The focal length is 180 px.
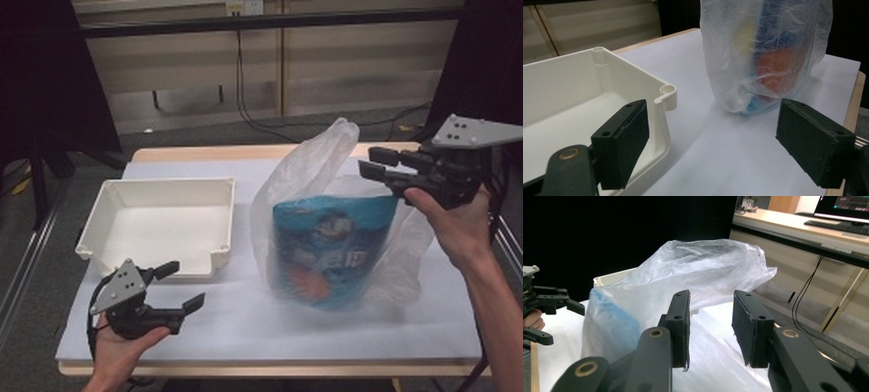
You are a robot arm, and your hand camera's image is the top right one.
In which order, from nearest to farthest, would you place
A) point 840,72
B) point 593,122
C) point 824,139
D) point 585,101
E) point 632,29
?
point 824,139
point 593,122
point 585,101
point 840,72
point 632,29

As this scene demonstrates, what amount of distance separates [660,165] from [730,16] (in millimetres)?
184

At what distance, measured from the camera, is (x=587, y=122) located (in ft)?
0.877

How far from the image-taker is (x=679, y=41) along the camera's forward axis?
55.9 cm

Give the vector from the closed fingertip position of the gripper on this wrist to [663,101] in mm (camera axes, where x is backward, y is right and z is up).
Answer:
(-73, -44, 4)

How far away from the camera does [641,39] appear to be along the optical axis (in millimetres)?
1813

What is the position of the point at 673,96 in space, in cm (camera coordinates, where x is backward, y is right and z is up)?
(-19.7, -2.5, 0.1)

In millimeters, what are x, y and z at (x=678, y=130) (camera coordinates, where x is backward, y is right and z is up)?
(-258, -26, -47)

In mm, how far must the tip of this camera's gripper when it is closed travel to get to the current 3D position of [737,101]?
131

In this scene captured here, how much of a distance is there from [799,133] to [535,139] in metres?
0.313

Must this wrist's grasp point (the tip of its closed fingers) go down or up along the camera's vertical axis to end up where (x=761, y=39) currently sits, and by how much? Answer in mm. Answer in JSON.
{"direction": "up", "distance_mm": 68}

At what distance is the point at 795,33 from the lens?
0.576 feet

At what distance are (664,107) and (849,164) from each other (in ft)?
0.506

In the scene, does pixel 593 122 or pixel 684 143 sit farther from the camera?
pixel 593 122

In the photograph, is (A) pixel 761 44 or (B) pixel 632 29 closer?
(A) pixel 761 44

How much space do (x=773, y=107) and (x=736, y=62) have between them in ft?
0.455

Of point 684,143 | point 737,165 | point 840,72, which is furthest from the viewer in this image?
point 840,72

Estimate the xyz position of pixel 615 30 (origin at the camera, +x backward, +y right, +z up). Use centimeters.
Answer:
(-156.2, -71.6, 59.9)

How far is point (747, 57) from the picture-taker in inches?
7.77

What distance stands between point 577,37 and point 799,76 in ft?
5.178

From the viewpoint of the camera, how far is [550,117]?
271 millimetres

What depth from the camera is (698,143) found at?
24.0cm

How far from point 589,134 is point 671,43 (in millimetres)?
371

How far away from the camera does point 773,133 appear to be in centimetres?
25.5

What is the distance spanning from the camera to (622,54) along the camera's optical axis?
18.39 inches

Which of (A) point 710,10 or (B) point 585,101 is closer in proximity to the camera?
(A) point 710,10

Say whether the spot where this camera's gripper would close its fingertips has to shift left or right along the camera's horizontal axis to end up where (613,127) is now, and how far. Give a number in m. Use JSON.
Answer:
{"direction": "left", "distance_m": 0.042}
